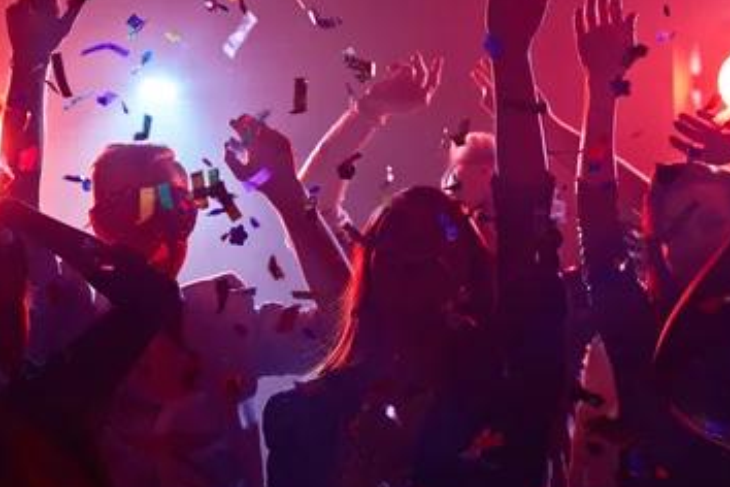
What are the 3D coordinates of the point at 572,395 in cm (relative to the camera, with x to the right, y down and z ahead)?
(45, 33, 220)

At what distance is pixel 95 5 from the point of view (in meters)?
6.15

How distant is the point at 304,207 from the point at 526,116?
819mm

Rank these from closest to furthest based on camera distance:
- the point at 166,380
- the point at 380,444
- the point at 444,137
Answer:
the point at 380,444, the point at 166,380, the point at 444,137

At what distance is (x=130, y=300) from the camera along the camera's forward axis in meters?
2.13

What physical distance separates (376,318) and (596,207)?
23.2 inches

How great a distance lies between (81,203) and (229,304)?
153 inches

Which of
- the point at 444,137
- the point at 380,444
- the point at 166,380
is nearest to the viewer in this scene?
the point at 380,444

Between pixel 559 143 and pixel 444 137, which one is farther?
pixel 444 137

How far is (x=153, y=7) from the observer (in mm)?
6289

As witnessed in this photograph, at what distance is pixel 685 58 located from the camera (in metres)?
6.67

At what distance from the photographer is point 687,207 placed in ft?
8.45

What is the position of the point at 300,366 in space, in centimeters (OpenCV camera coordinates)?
(-17, 32, 274)

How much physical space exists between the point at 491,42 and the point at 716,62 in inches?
190

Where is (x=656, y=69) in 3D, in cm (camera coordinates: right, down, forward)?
(194, -116, 678)

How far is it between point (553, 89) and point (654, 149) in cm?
84

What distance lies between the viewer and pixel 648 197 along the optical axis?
8.70ft

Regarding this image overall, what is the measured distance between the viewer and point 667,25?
6.59 m

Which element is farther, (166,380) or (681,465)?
(166,380)

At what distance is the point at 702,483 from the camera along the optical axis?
213 centimetres

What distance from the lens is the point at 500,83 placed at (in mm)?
2091

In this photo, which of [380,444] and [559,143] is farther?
[559,143]

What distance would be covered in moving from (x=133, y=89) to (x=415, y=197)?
4.59m
